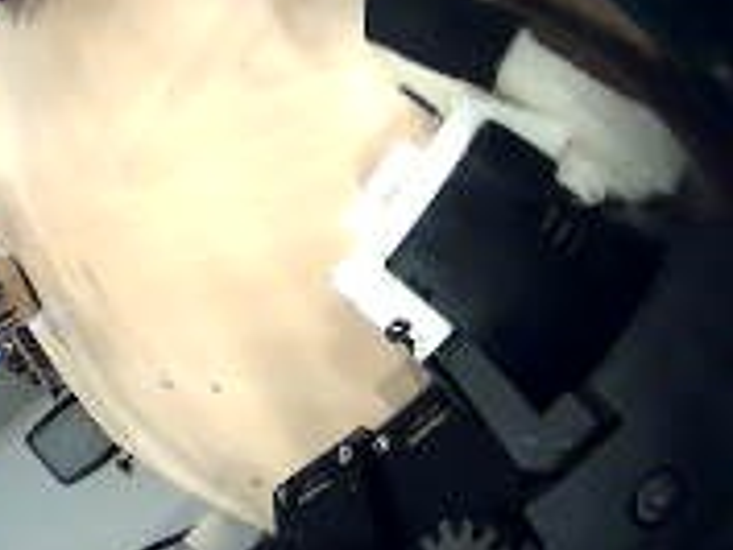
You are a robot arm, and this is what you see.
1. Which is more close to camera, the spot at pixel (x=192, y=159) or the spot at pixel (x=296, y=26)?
the spot at pixel (x=296, y=26)
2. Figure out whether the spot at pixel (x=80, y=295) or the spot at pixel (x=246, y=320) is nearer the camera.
the spot at pixel (x=246, y=320)
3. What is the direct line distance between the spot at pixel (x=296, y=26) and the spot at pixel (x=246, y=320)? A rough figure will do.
10 cm
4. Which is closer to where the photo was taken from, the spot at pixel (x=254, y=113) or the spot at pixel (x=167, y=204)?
the spot at pixel (x=254, y=113)
